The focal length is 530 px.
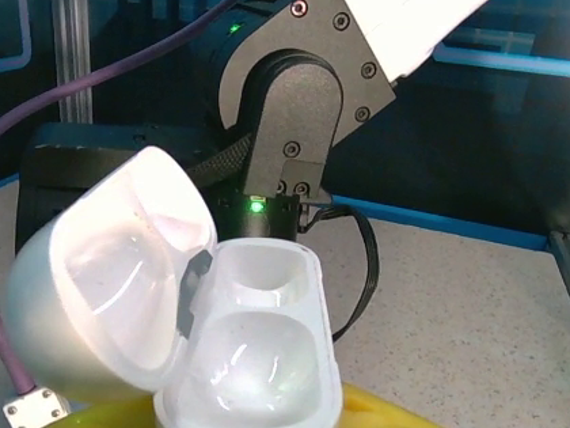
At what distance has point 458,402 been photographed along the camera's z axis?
41.0cm

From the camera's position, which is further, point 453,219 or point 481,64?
point 453,219

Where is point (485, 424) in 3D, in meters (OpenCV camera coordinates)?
(0.144, 0.152, 0.391)

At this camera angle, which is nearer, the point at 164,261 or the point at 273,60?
the point at 164,261

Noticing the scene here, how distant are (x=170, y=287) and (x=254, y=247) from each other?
0.026 metres

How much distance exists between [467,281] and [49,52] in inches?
26.40

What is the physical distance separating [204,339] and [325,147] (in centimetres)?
14.6

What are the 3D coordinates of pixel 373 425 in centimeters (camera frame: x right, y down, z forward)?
(1.2, 2.9, 7.2)

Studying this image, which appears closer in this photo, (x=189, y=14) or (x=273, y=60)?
(x=273, y=60)

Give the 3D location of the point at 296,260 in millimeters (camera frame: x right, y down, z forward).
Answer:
(2, 8, 92)

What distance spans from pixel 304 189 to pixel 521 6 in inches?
22.14

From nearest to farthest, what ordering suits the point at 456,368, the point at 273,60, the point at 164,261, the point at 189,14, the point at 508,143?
the point at 164,261
the point at 273,60
the point at 456,368
the point at 508,143
the point at 189,14

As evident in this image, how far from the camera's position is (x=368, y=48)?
0.205 m

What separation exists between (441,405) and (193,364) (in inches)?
15.20

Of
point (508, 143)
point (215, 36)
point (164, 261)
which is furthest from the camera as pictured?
point (508, 143)

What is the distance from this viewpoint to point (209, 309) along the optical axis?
0.074 m

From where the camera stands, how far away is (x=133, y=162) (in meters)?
0.080

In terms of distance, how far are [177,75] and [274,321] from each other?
2.545ft

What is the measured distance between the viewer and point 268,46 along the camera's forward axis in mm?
192

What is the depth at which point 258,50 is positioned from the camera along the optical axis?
192 millimetres

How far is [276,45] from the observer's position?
193 millimetres

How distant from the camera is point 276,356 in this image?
0.216 ft

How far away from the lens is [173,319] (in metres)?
0.067
